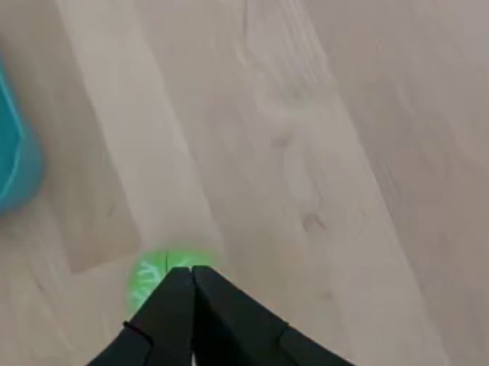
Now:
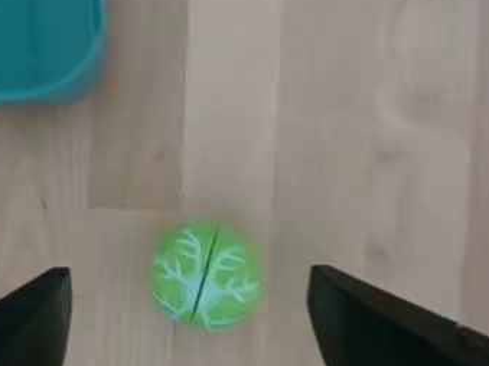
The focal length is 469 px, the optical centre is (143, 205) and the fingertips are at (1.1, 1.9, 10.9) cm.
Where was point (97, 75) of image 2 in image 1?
[37, 172]
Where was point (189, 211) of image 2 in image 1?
[149, 245]
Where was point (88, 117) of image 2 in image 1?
[45, 205]
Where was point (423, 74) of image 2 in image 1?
[284, 68]
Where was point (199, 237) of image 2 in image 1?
[154, 263]
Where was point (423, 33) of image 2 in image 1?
[271, 39]
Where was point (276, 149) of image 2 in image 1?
[197, 171]
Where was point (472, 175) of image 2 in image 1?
[356, 128]
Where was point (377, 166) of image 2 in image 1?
[279, 152]
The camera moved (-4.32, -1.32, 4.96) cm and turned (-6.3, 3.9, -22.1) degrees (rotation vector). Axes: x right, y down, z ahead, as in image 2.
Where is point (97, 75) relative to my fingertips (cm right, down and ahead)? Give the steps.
Match in image 1: (37, 172)
Lens distortion: small
Corrected for the turn = (37, 172) rotated by (6.3, -3.9, 22.1) degrees = (32, 75)
Disparity in x = 32 - 97 = -65 px
Pixels from centre = 32 - 143 = -111 px
Depth = (focal length · move right - pixels from centre · move ahead) / disparity = (469 · (-4.32) - (-111) · 4.96) / (-65) = (-2026.08 - (-550.56)) / (-65) = -1475.52 / (-65) = 22.7 cm
Right of the camera = (x - centre x) · depth / focal length = (97 - 143) · 22.7 / 469 = -2.2 cm
Down from the camera = (y - centre y) · depth / focal length = (75 - 205) · 22.7 / 469 = -6.3 cm
From the fingertips = (right, down, depth) - fingertips = (-2.2, -6.3, 22.7) - (1.1, 1.9, 10.9) = (-3.3, -8.2, 11.8) cm
Between the fingers? no
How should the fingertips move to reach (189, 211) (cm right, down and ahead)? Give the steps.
Match in image 1: (149, 245)
Lens distortion: small
Corrected for the turn = (149, 245) rotated by (6.3, -3.9, 22.1) degrees = (112, 188)
Disparity in x = 112 - 189 = -77 px
Pixels from centre = 112 - 143 = -31 px
Depth = (focal length · move right - pixels from centre · move ahead) / disparity = (469 · (-4.32) - (-31) · 4.96) / (-77) = (-2026.08 - (-153.76)) / (-77) = -1872.32 / (-77) = 24.3 cm
Right of the camera = (x - centre x) · depth / focal length = (189 - 143) · 24.3 / 469 = 2.4 cm
Down from the camera = (y - centre y) · depth / focal length = (211 - 205) · 24.3 / 469 = 0.3 cm
From the fingertips = (right, down, depth) - fingertips = (2.4, 0.3, 24.3) - (1.1, 1.9, 10.9) = (1.3, -1.6, 13.4) cm
Between the fingers? no
